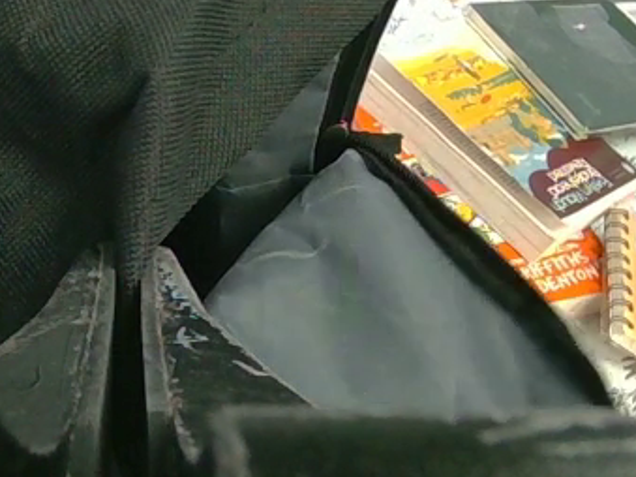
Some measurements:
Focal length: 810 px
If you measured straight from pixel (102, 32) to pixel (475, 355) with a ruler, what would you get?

~246 millimeters

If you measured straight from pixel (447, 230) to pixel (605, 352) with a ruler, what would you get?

~295 millimeters

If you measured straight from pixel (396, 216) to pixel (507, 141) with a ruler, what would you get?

~292 millimeters

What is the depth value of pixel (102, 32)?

~123 millimeters

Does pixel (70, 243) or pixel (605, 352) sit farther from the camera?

pixel (605, 352)

